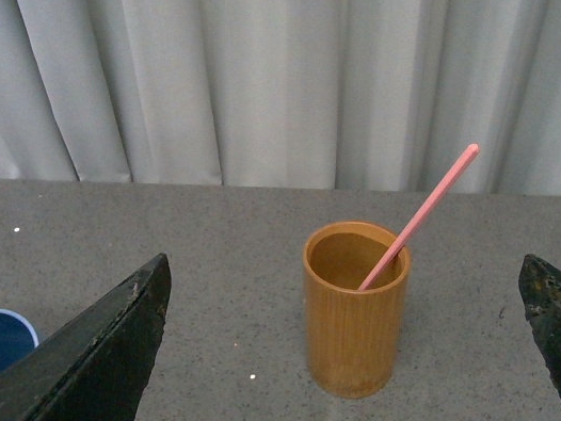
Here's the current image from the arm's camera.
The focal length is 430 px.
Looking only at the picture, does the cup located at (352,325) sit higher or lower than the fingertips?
The cup located at (352,325) is lower in the picture.
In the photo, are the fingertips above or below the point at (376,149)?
The fingertips appear below the point at (376,149) in the photo.
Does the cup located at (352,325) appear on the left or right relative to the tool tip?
The cup located at (352,325) lies to the gripper's right.
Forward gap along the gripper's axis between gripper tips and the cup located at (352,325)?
The fingertips would draw level with the cup located at (352,325) after a forward move of 136mm.
